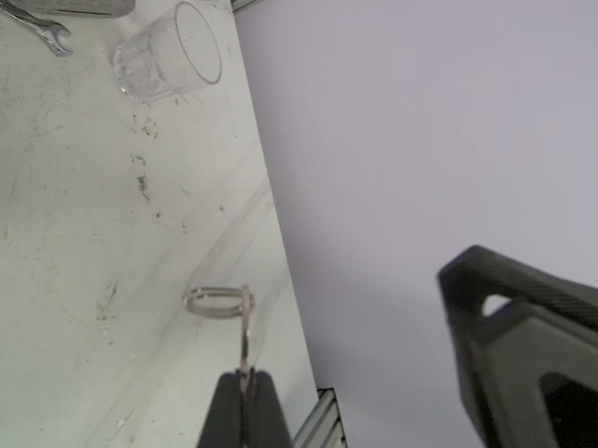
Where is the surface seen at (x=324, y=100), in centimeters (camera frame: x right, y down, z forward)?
(4.5, -21.8, 76.8)

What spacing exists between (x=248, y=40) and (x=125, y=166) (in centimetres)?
51.9

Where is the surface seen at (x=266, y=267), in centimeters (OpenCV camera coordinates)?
(-5.3, 6.0, 65.0)

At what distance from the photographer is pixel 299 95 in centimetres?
78.3

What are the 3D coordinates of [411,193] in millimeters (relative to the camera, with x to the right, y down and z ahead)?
(185, -53, 732)

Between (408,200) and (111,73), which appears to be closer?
(111,73)

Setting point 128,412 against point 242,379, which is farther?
point 128,412

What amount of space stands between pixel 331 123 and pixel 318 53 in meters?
0.130

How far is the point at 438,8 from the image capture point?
0.697 meters

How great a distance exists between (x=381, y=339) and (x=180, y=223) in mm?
445

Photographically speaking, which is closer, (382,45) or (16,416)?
(16,416)

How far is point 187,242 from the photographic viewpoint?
46.7cm

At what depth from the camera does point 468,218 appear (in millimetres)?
709

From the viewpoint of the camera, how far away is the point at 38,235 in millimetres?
290

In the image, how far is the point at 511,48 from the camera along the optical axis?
0.669 metres

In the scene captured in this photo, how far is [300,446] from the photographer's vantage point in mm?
629

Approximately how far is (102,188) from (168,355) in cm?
16.0

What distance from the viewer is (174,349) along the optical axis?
41.1cm

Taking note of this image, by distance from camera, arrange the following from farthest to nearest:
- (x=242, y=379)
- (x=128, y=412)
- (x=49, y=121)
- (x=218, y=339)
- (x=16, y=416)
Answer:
(x=218, y=339) → (x=128, y=412) → (x=49, y=121) → (x=16, y=416) → (x=242, y=379)

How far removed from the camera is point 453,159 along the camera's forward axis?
708 mm

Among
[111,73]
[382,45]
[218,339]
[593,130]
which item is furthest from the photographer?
[382,45]

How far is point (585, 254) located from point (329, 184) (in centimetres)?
38.4

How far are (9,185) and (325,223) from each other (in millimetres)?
569
